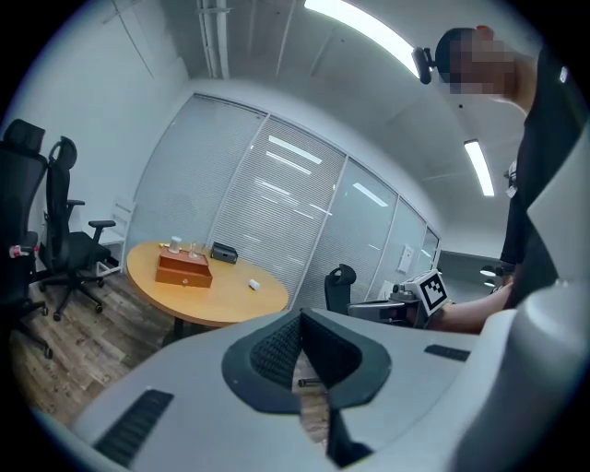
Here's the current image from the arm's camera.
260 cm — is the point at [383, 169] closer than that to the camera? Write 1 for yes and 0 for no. 1
